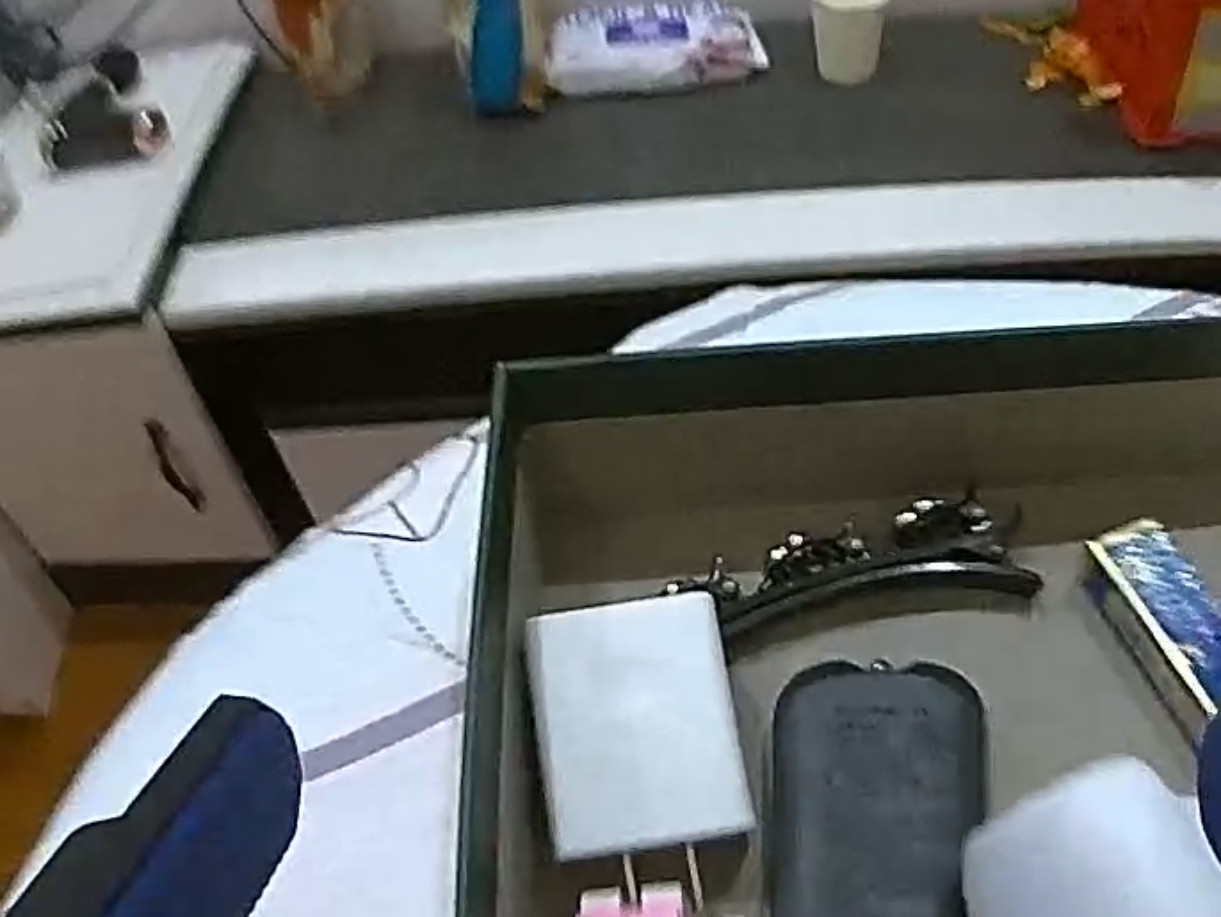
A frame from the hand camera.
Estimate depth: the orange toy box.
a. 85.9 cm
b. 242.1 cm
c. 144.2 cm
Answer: a.
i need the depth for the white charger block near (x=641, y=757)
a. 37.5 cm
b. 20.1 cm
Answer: b.
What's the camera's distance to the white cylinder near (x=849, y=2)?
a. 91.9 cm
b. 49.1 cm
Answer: a.
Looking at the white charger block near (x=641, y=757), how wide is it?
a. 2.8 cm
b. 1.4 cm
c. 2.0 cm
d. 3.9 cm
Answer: d.
